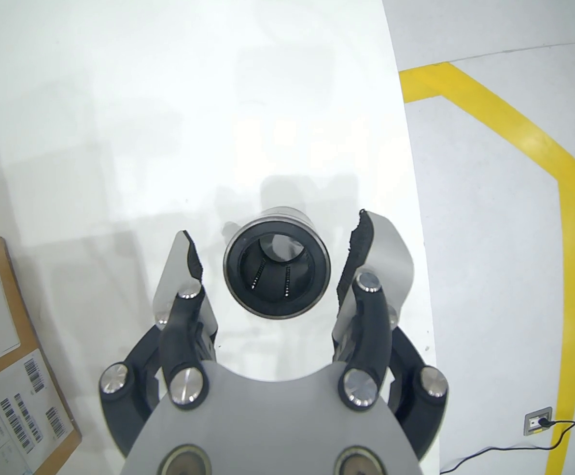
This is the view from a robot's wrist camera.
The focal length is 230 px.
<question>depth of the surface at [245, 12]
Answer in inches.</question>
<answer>It's 5.6 inches away.</answer>
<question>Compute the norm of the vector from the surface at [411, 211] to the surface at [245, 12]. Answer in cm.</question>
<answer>Roughly 18.0 centimeters in a straight line.</answer>
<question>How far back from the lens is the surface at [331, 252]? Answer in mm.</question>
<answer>Around 174 millimeters.</answer>
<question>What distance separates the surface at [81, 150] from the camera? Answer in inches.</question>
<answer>About 6.6 inches from the camera.</answer>
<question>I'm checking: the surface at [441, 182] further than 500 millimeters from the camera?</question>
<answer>Yes</answer>
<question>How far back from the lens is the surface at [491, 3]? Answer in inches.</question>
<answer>The camera is 24.3 inches from the surface at [491, 3].</answer>
